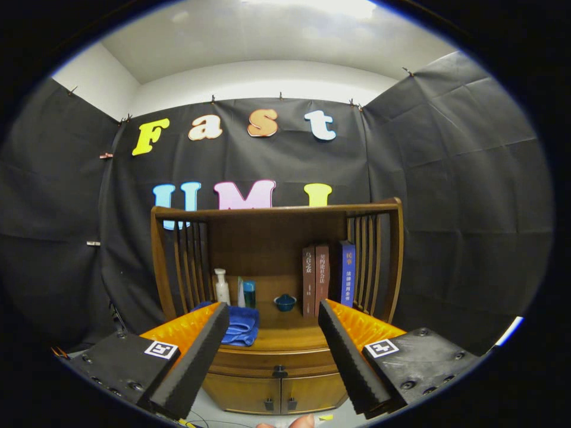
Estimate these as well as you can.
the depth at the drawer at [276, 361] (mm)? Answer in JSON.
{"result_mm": 327}
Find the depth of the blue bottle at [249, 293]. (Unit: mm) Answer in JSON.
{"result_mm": 555}
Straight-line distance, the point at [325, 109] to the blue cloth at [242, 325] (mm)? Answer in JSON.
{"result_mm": 1468}
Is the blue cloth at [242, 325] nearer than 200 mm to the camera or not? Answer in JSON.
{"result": false}
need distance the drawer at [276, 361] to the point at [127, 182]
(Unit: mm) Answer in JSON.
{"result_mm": 1312}
